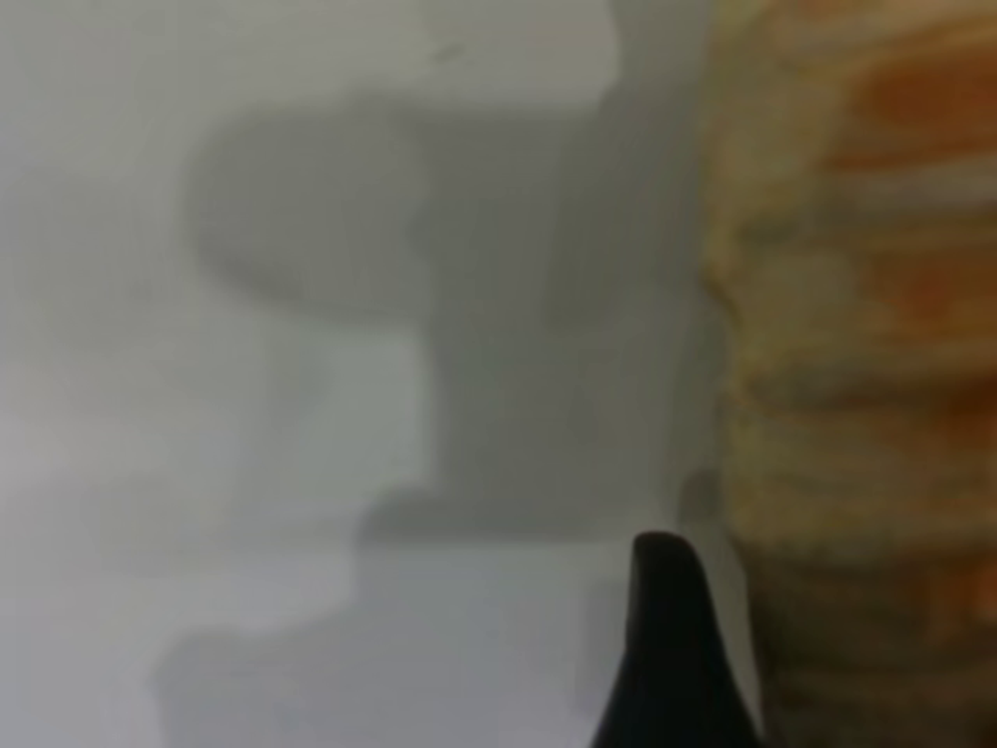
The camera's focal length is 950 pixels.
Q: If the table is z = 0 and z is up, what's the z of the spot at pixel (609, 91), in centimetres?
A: Roughly 0.0 cm
